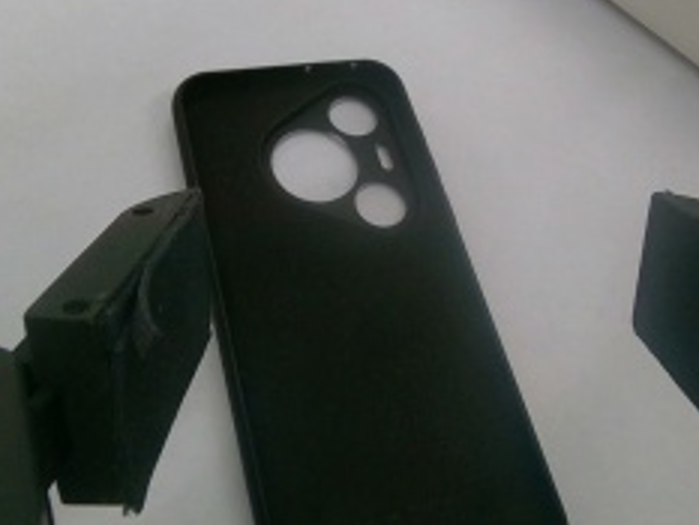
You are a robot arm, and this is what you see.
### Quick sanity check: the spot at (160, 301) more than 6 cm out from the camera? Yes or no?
Yes.

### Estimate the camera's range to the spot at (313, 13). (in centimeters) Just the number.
24.7

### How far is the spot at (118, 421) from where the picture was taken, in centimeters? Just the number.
7.2

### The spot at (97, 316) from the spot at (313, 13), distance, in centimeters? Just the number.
20.7

